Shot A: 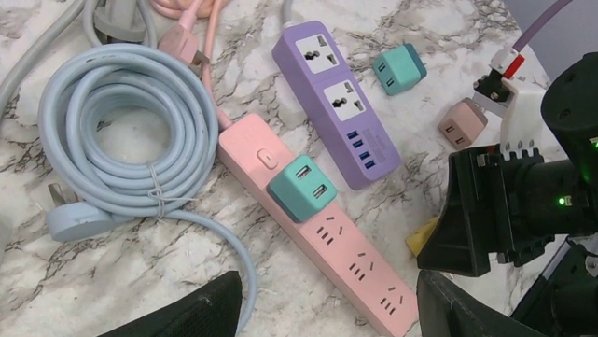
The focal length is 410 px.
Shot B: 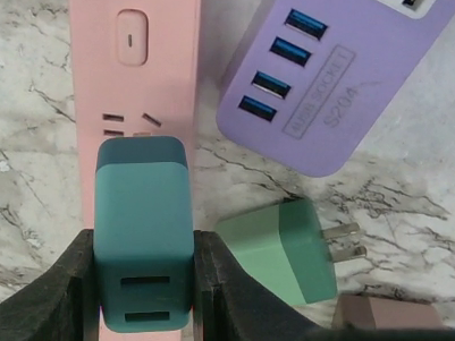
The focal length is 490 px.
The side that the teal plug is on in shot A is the right.
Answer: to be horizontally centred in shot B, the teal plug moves right.
